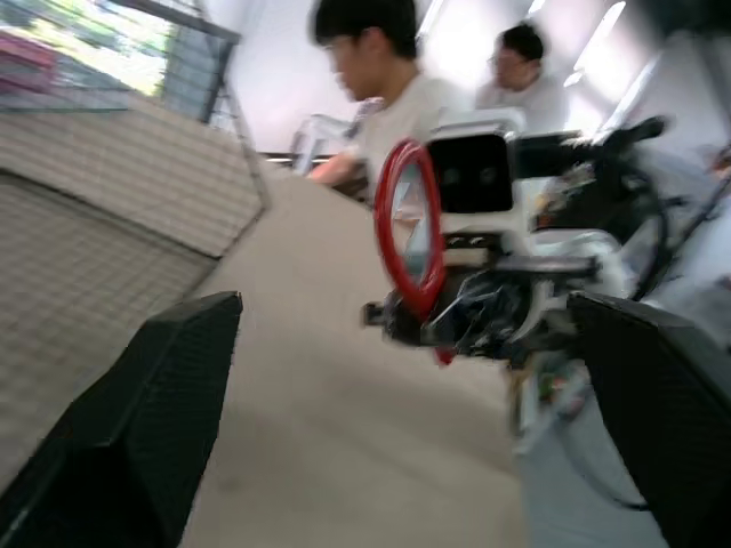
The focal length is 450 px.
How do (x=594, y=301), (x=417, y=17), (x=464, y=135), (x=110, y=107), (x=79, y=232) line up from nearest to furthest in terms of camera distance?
1. (x=594, y=301)
2. (x=464, y=135)
3. (x=79, y=232)
4. (x=110, y=107)
5. (x=417, y=17)

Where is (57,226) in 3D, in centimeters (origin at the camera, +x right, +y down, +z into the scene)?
(-24.1, -3.7, 35.0)

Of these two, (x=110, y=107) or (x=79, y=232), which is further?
(x=110, y=107)

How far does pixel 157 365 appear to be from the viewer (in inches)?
2.56

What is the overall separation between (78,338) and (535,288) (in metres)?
0.26

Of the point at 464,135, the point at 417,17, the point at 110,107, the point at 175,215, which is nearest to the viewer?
the point at 464,135

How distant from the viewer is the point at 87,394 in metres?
0.06

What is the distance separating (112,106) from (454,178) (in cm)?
62.0

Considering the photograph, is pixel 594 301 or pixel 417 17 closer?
pixel 594 301

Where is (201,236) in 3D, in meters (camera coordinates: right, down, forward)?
(-0.159, -0.036, 0.437)

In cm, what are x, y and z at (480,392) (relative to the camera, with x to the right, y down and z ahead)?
(10.4, 10.7, 41.2)

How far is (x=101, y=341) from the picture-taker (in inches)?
10.50

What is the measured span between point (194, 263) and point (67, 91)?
352 mm

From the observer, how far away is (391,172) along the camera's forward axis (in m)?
0.12

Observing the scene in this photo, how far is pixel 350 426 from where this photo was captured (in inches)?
11.64

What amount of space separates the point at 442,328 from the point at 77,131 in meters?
0.56

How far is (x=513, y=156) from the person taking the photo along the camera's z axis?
0.642ft

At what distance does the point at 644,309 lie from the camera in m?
0.08

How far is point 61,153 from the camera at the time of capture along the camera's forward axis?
0.46m

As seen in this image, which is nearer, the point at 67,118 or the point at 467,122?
the point at 467,122

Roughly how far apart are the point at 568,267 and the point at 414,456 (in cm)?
17.2

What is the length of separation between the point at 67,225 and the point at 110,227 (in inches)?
1.25

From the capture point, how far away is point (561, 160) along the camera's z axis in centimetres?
19.6
